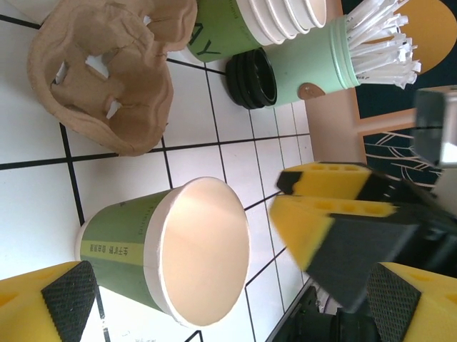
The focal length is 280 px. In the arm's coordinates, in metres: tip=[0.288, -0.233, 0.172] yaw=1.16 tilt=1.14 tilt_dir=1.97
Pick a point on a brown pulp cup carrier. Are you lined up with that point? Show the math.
Brown pulp cup carrier: pixel (107, 28)
Where the gripper would land if it went straight down: (23, 260)
Offset right in the picture ~ 0.015 m
Offset up in the picture ~ 0.174 m
Picture right, in the arm's axes = (cos(yaw), sin(yaw)) = (cos(1.16), sin(1.16)) = (0.399, 0.917)
Picture up, in the arm's axes = (-sin(yaw), cos(yaw)) = (-0.917, 0.399)
Move = offset right * picture right + offset up * picture up = 0.015 * (0.399, 0.917) + 0.174 * (-0.917, 0.399) = (-0.154, 0.083) m
Target = tip + move = (0.288, -0.233) + (-0.154, 0.083) = (0.134, -0.150) m
Distance to move = sqrt((-0.154)**2 + 0.083**2) = 0.175 m
Lined up (within 0.02 m)? 0.175 >= 0.02, so no
